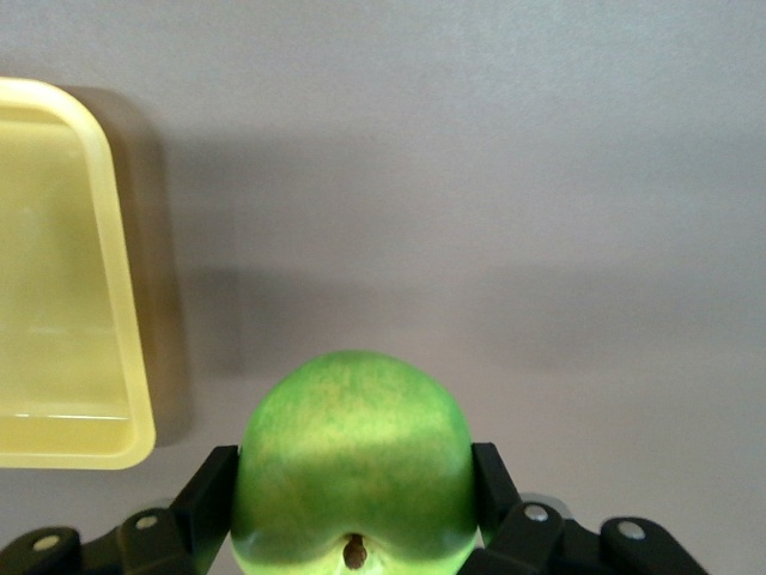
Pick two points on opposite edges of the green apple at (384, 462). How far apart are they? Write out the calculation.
True size ~ 7.0 cm
Endpoints: (239, 462), (472, 462)
Size in pixels = 472 - 239 = 233 px
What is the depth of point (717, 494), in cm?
40.6
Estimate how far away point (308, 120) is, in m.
0.278
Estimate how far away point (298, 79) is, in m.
0.270
